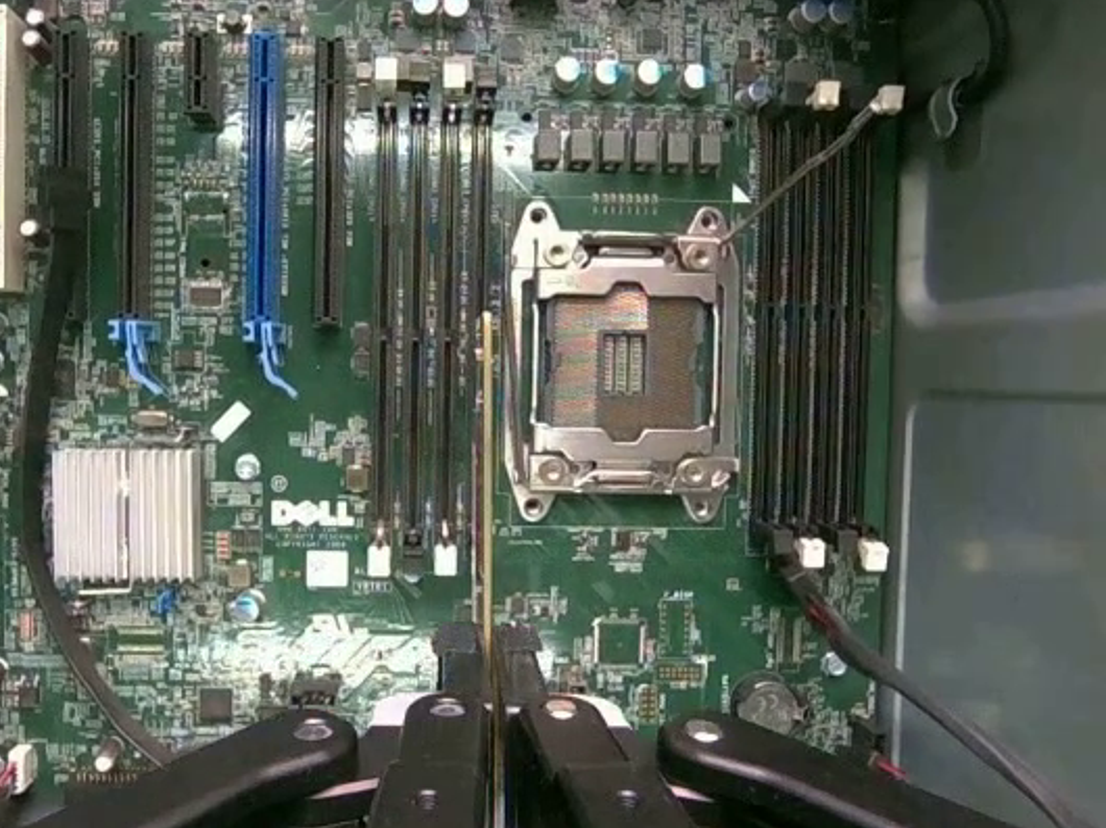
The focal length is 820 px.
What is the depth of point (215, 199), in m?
0.265
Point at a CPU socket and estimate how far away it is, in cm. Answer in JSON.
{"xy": [620, 361], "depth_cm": 26.8}
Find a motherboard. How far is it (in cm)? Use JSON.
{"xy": [426, 355], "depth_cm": 26.6}
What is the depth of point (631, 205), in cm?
26.9
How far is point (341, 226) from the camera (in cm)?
26.4
